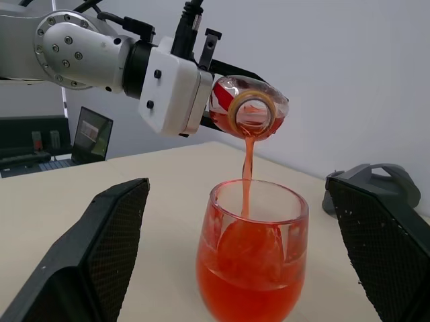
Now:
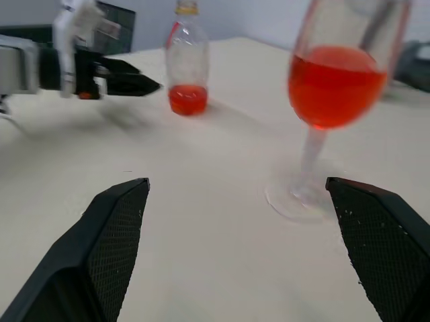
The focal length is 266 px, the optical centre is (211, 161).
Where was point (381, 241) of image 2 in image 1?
on the gripper
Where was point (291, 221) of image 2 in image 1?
out of view
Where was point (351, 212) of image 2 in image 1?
on the gripper
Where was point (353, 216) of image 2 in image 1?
on the gripper
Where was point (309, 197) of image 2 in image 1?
out of view
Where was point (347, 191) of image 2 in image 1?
on the gripper
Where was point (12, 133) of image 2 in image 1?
out of view
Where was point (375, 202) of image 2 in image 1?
on the gripper
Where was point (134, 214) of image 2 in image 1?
on the gripper
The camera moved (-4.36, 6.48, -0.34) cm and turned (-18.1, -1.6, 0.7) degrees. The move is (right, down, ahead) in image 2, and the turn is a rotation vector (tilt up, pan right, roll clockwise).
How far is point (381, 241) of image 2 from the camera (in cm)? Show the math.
In image 1: it moves with the camera, so can't triangulate
Depth by eye ≈ 7.2 cm
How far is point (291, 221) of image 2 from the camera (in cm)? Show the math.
In image 1: out of view, so can't triangulate
Depth by eye ≈ 25.2 cm
